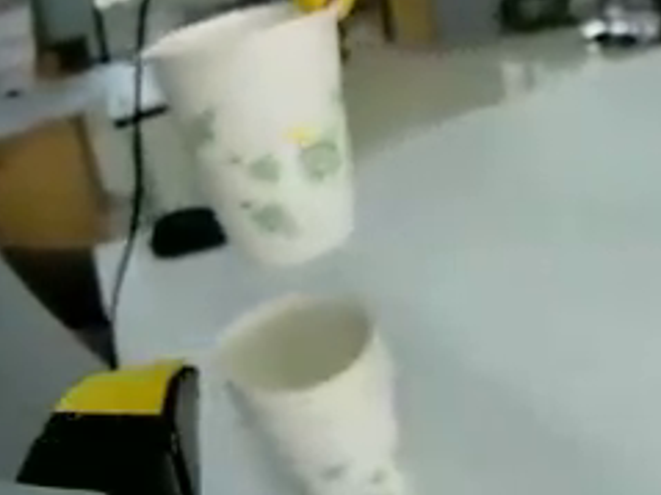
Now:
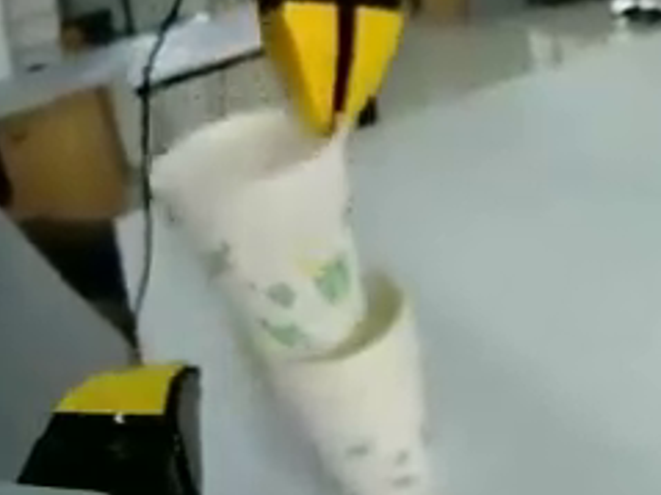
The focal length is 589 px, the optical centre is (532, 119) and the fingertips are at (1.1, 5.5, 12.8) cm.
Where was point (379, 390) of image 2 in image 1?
[353, 415]
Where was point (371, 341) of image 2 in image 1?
[345, 367]
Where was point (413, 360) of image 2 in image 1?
[388, 383]
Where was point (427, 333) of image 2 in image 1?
[401, 356]
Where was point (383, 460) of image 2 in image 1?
[359, 480]
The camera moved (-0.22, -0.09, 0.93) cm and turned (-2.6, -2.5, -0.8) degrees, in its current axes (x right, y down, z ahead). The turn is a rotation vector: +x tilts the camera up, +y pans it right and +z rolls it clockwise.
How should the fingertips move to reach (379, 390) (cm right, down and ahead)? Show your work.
In image 1: (353, 415)
Lens distortion: too large to triangulate
Estimated depth: about 20.8 cm
Right of the camera: about -6.0 cm
Down from the camera: about 10.7 cm
From the fingertips = (right, down, depth) - fingertips = (-6.0, 10.7, 20.8) - (1.1, 5.5, 12.8) = (-7.1, 5.2, 8.0) cm
Between the fingers? no
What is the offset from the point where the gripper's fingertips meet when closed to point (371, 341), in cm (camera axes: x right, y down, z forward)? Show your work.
In image 1: (345, 367)
Lens distortion: too large to triangulate
Estimated depth: about 20.6 cm
Right of the camera: about -6.1 cm
Down from the camera: about 8.4 cm
From the fingertips = (right, down, depth) - fingertips = (-6.1, 8.4, 20.6) - (1.1, 5.5, 12.8) = (-7.2, 2.9, 7.8) cm
Between the fingers? no
